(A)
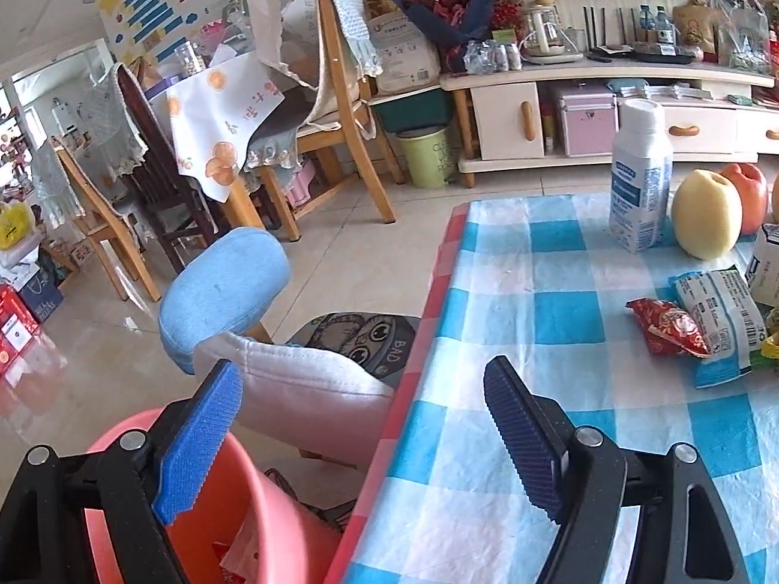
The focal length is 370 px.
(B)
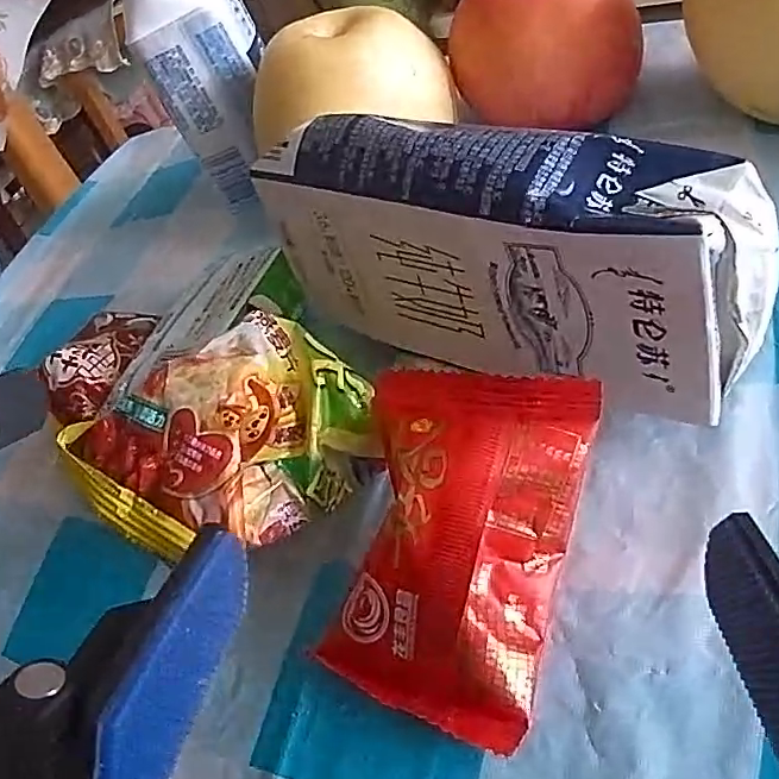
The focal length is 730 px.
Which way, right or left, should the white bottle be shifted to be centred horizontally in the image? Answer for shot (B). right
